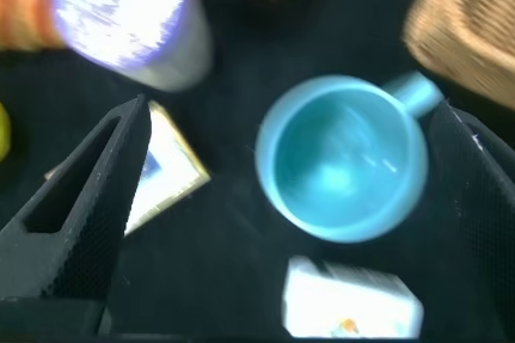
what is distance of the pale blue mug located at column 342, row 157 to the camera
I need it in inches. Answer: 9 inches, roughly.
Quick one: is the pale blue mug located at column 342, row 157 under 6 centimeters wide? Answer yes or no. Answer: no
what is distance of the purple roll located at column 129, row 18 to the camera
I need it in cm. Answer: Depth: 17 centimeters.
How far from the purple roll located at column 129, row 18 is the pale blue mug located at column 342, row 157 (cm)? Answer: Straight line: 13 centimeters.
